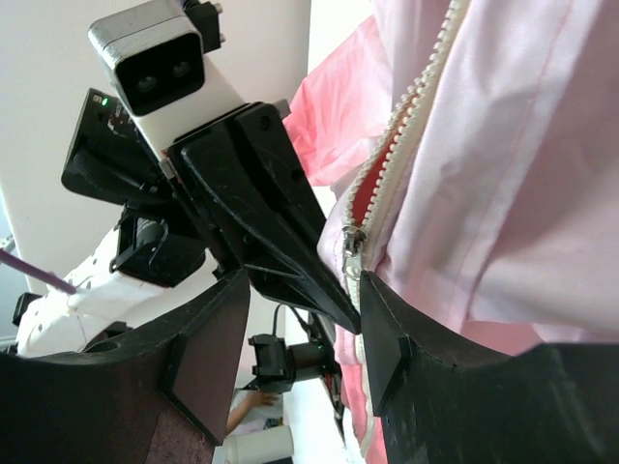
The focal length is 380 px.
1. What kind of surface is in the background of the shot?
plain white surface
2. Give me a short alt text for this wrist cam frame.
Black robot grippers close to a partly open zipper on a pale pink fabric item.
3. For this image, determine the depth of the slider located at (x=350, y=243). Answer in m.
0.155
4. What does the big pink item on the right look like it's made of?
It looks like a smooth, thin woven fabric with stitched seams.
